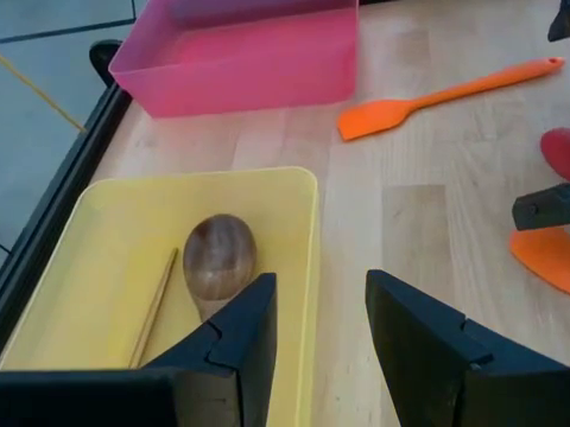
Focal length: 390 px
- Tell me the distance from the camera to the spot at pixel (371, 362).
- 0.245 metres
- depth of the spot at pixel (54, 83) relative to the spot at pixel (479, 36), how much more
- 1.927 metres
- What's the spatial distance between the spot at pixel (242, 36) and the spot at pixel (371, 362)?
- 0.410 metres
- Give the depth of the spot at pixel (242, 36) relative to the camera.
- 0.481 metres
